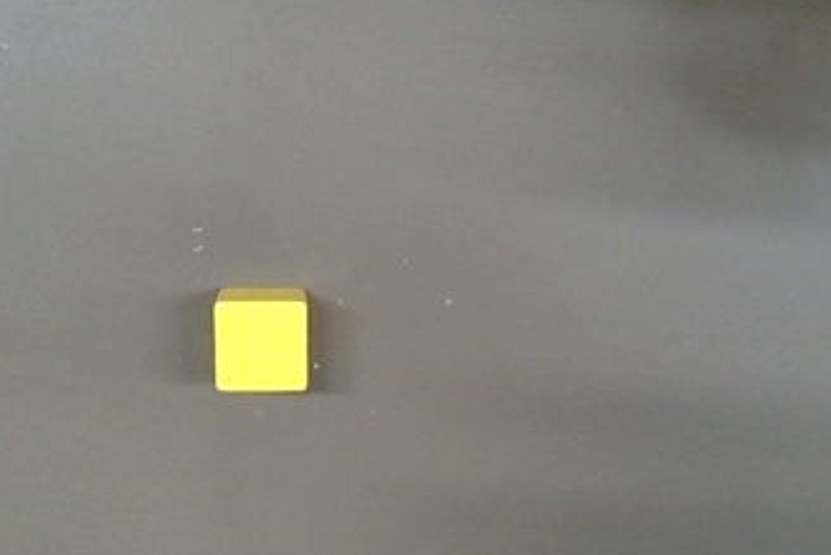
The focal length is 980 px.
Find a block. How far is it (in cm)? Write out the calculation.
Position in the image: (262, 340)
Edges: (262, 287), (262, 394)
Size in the image = 394 − 287 = 107 px
Actual size ≈ 5.8 cm
Depth = focal length × actual size ÷ size in the image = 980 × 5.8 ÷ 107 = 53.1 cm
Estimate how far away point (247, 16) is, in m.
0.549
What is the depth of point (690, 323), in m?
0.574
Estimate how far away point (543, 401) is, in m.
0.581
